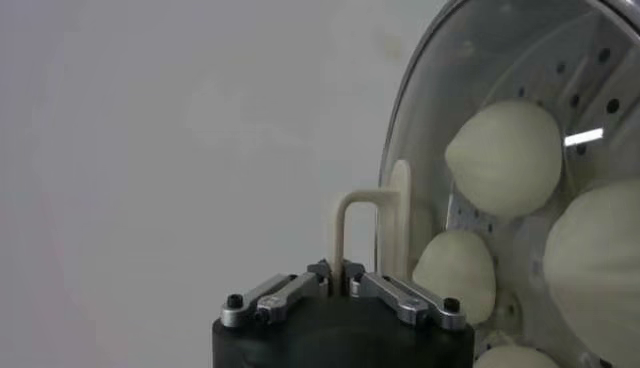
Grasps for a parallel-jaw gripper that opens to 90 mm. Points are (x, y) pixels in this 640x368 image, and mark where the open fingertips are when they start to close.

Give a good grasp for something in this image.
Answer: [[499, 226], [513, 98]]

